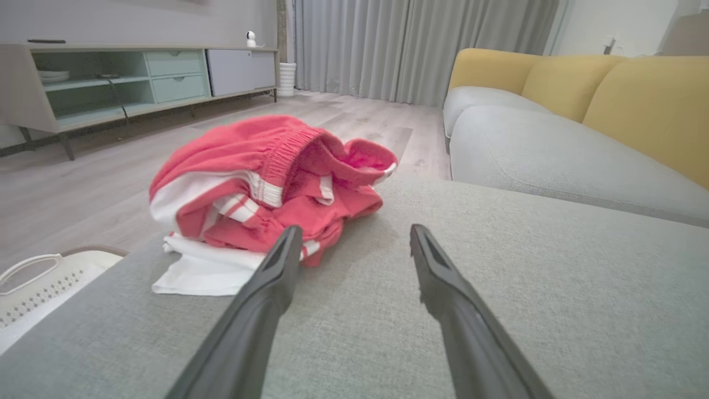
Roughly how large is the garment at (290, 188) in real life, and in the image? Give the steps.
Actual size ~ 20.3 cm
Edges: (164, 165), (380, 206)
Size in the image = sqrt((380 - 164)**2 + (206 - 165)**2) = 220 px
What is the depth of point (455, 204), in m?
0.352
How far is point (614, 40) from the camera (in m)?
1.685
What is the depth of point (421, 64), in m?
3.327
